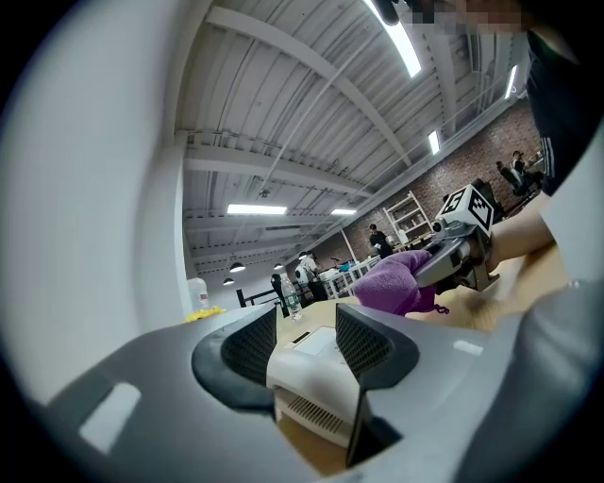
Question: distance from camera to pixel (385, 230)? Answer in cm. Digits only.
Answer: 459.0

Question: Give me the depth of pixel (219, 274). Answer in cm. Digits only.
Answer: 446.5

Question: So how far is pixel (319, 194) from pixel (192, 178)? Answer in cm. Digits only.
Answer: 315.0

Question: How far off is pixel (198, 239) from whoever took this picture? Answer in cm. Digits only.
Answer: 368.9

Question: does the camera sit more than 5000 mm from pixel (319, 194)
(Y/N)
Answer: N

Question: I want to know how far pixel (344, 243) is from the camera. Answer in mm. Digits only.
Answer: 5243

